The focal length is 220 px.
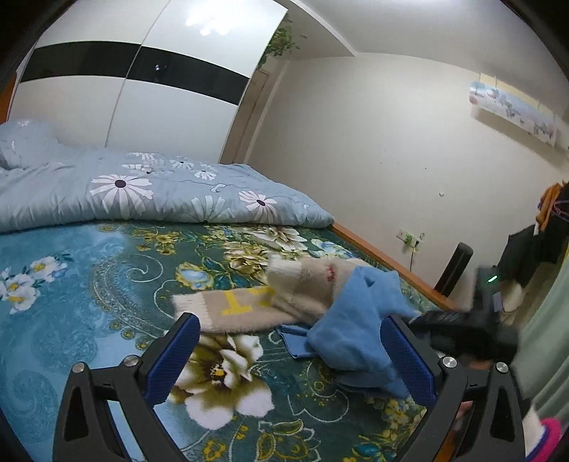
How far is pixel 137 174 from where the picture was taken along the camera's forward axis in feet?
1.818

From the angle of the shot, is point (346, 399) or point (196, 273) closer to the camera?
point (346, 399)

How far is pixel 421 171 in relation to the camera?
5.542 feet

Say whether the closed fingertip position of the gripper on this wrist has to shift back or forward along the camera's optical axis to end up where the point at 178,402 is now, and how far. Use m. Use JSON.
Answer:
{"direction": "forward", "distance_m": 0.043}

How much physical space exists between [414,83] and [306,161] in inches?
66.54

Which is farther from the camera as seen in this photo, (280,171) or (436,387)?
(280,171)

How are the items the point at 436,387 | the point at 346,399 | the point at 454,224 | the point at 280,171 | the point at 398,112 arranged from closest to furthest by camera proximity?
the point at 436,387 → the point at 346,399 → the point at 454,224 → the point at 398,112 → the point at 280,171

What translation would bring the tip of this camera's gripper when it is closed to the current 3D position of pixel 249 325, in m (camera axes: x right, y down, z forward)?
(-0.057, 0.079, 0.181)

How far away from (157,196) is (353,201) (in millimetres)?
2076

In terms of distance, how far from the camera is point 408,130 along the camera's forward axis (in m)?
1.698

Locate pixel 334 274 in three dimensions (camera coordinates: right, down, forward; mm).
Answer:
(78, 40, 356)

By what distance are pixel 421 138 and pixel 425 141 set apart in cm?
5.0

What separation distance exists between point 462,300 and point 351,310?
6.385ft

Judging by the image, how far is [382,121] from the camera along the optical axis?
187.2cm

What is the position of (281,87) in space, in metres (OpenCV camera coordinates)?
(-0.098, -2.590, 2.791)

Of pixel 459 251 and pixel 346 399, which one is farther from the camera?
pixel 459 251

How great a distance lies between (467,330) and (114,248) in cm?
58.1

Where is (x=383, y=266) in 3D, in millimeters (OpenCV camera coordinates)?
(414, 69, 871)

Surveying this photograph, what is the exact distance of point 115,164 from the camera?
582mm

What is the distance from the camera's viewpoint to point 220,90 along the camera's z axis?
1398 mm

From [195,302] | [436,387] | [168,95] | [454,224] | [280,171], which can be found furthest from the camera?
[280,171]

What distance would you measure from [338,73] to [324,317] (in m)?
3.091

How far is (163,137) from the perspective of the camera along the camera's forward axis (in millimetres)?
1328

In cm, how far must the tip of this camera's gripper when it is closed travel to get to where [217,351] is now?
19.2

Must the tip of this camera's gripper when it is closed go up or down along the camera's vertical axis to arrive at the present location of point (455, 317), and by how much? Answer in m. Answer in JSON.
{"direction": "down", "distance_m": 0.038}

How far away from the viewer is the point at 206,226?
1.905ft

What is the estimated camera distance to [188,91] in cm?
123.9
